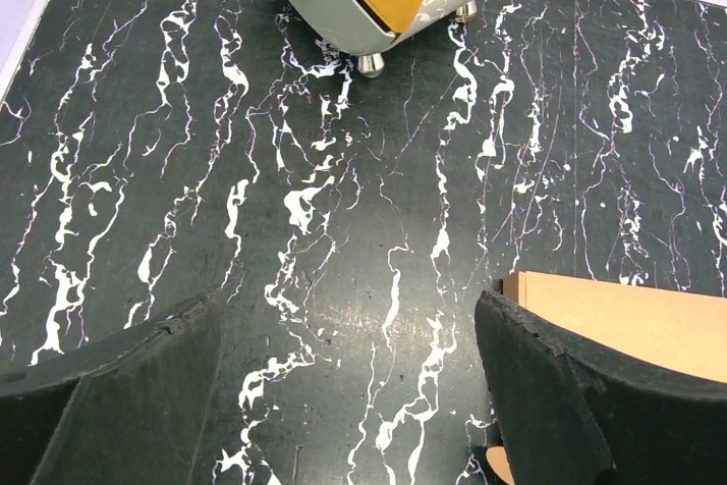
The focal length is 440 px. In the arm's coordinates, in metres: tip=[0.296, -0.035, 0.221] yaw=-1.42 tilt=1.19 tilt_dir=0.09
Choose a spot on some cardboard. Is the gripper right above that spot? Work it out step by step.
Cardboard: at (675, 329)
Spot straight below the gripper: (313, 347)
Gap right in the image ~ 0.291 m
Gap up in the image ~ 0.014 m
Image right, in the arm's axes = (cos(yaw), sin(yaw)) = (cos(-1.42), sin(-1.42)) = (0.150, -0.989)
Image up, in the arm's axes = (-sin(yaw), cos(yaw)) = (0.989, 0.150)
Move = gap right * image right + gap up * image up = 0.291 * (0.150, -0.989) + 0.014 * (0.989, 0.150) = (0.057, -0.286) m
Goal = tip + move = (0.296, -0.035) + (0.057, -0.286) = (0.353, -0.321) m
Length of the move = sqrt(0.057**2 + (-0.286)**2) = 0.292 m
Lined up (within 0.02 m)? 0.292 >= 0.02, so no
